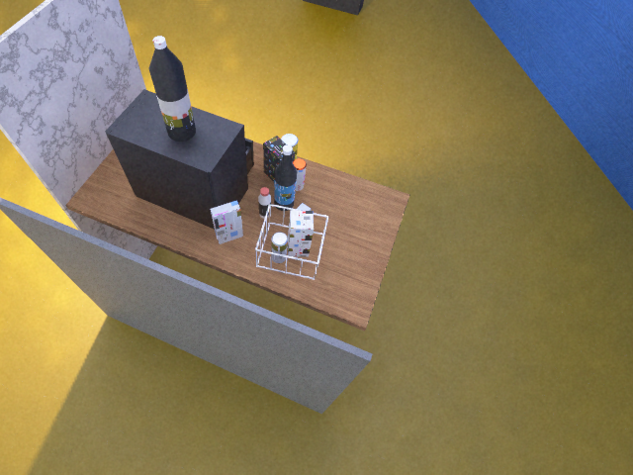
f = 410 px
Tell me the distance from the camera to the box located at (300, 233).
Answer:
~4.3 feet
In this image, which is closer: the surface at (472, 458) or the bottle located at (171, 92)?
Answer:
the bottle located at (171, 92)
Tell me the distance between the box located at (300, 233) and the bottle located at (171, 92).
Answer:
~1.8 feet
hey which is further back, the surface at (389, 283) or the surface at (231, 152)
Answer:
the surface at (389, 283)
